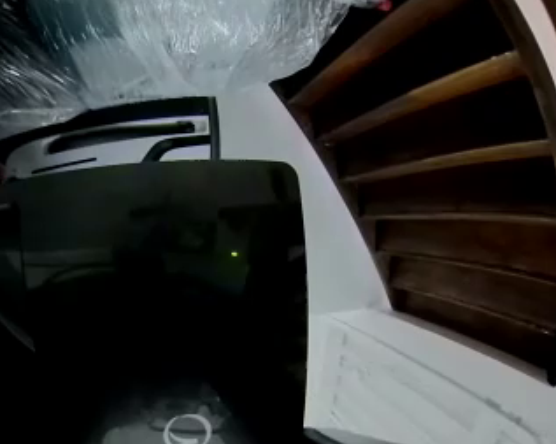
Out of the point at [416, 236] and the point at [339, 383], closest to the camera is the point at [416, 236].
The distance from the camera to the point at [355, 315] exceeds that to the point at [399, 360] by 0.47 meters.
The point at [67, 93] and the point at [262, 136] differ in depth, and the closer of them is the point at [67, 93].
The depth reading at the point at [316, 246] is 1.82 meters.
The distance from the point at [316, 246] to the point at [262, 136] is 0.77 meters.
